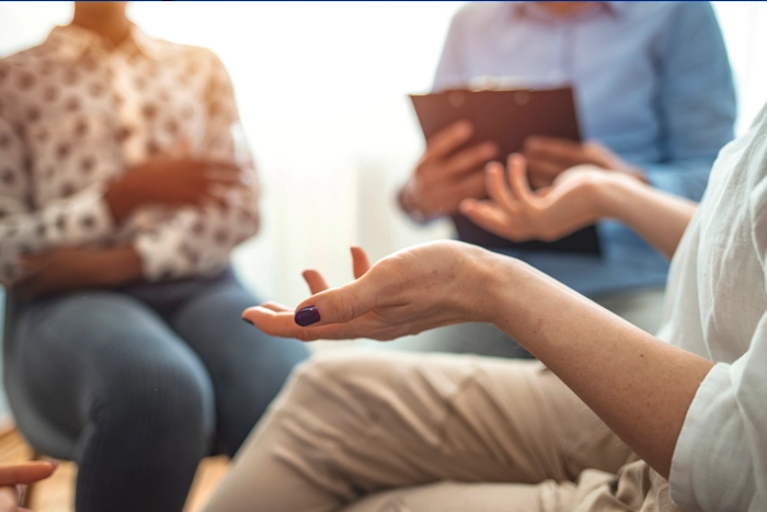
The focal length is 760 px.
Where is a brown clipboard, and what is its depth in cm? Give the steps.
Pixel: (508, 137)
Opposite edges: (467, 89), (574, 251)
Span in the image = √((574 − 467)² + (251 − 89)²) = 194 px
Physical span ≈ 29.0 cm
Depth = focal length × physical span ÷ span in the image = 760 × 29.0 ÷ 194 = 113.6 cm
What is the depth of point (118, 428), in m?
0.906
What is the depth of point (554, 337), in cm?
63.3
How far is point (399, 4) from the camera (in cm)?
98.3
